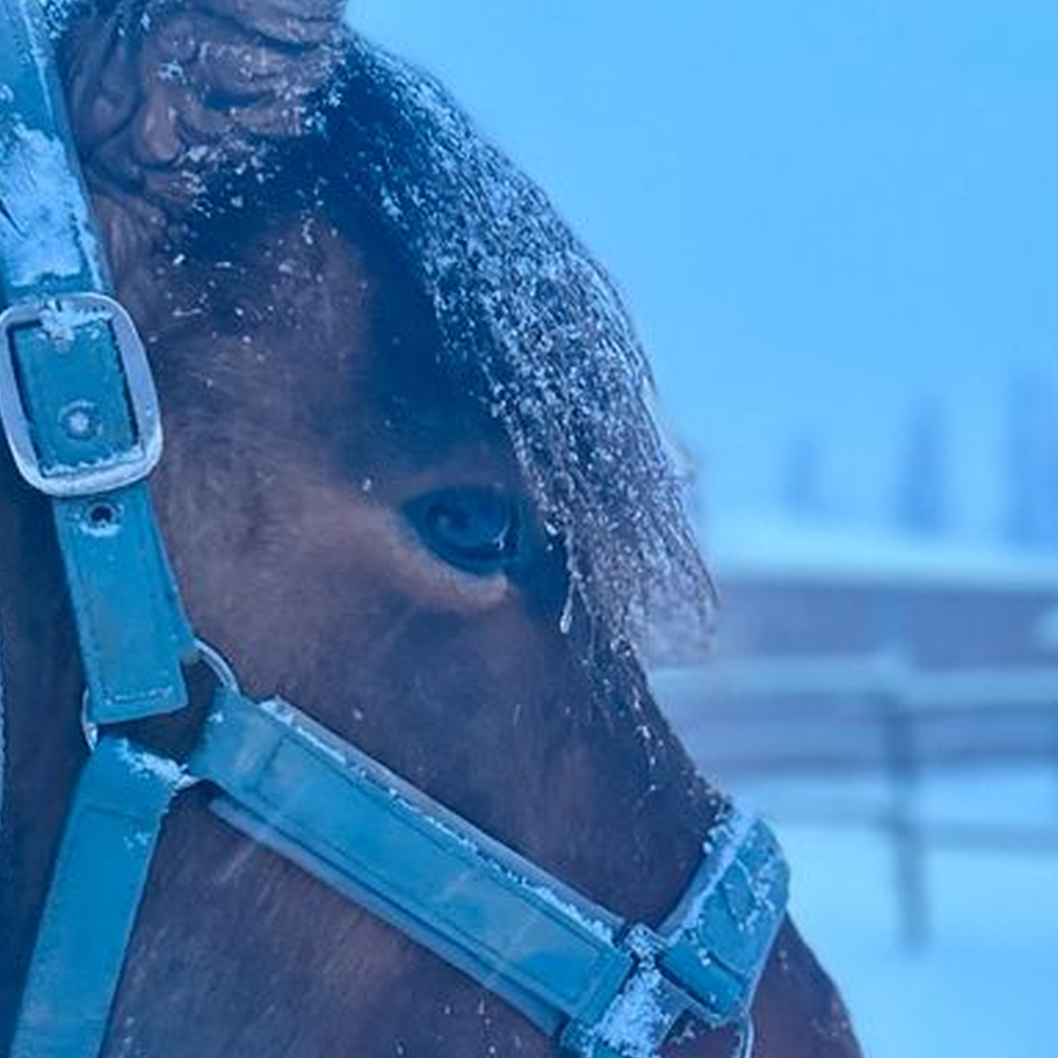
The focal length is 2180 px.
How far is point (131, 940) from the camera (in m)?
0.679
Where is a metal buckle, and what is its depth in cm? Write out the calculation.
Position in the image: (133, 377)
Opposite edges: (45, 294), (109, 493)
Apparent size = sqrt((109 - 45)^2 + (493 - 294)^2) = 209 px
Actual size ≈ 6.0 cm
Depth = focal length * actual size / apparent size = 2180 * 6.0 / 209 = 62.6 cm
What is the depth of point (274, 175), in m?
0.698
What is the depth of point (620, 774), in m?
0.751
